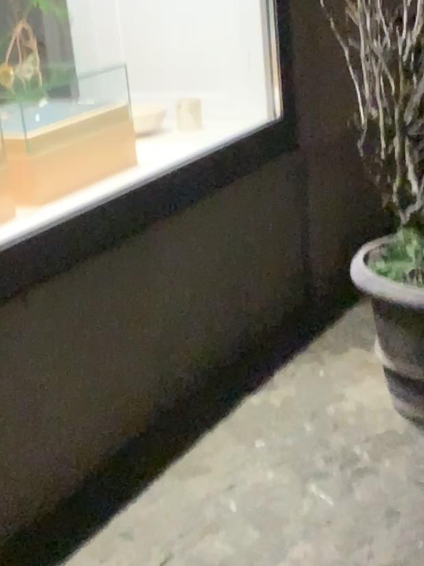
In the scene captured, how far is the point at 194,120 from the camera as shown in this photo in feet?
11.9

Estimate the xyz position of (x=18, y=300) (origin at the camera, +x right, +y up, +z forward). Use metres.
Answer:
(-0.43, -0.04, 2.43)

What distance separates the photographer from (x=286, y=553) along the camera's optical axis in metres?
2.38

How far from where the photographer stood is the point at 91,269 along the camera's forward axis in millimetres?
2684

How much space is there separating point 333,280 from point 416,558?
1632 millimetres

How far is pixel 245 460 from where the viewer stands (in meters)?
2.79

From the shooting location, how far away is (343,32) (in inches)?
142

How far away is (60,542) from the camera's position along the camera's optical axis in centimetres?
251

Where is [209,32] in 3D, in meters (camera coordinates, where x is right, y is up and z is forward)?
(-0.01, 0.81, 3.61)

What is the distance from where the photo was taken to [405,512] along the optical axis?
100.0 inches

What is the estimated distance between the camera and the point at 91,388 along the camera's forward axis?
2.73 metres

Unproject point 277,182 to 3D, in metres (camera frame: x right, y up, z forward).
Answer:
(0.21, 0.32, 3.55)

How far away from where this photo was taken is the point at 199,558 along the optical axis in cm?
236
